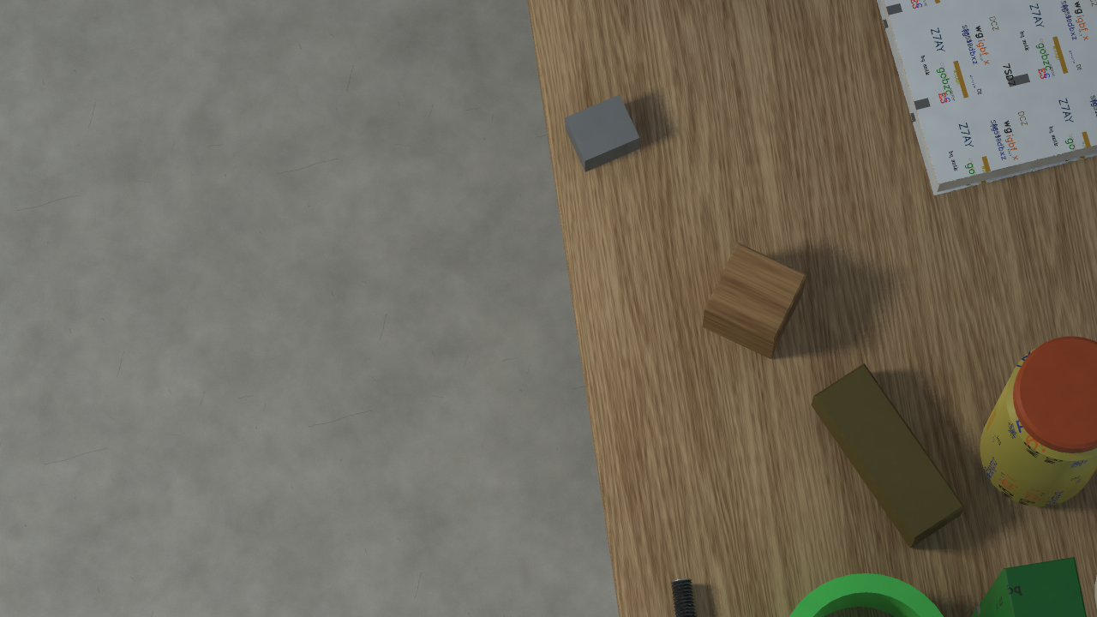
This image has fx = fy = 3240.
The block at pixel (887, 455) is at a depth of 1.80 m.
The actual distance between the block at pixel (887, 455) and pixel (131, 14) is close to 1.23 m.
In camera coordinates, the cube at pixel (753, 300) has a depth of 1.80 m.
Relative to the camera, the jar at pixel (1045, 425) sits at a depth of 1.67 m.
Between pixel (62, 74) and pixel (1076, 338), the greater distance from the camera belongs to pixel (62, 74).
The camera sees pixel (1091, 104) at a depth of 1.85 m.
